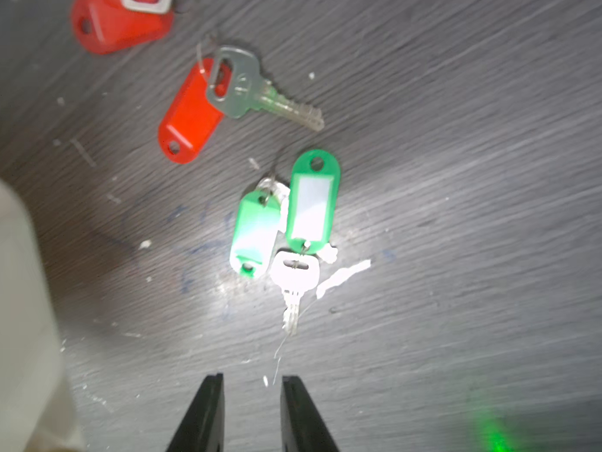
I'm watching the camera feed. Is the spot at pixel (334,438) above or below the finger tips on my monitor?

below

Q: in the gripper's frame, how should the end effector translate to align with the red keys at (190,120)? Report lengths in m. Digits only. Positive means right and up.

(-0.033, 0.068)

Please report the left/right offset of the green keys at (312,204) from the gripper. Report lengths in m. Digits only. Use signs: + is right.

0.023

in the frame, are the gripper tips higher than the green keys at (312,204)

no

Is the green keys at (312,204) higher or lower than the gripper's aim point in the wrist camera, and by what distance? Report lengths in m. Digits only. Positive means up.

0.034

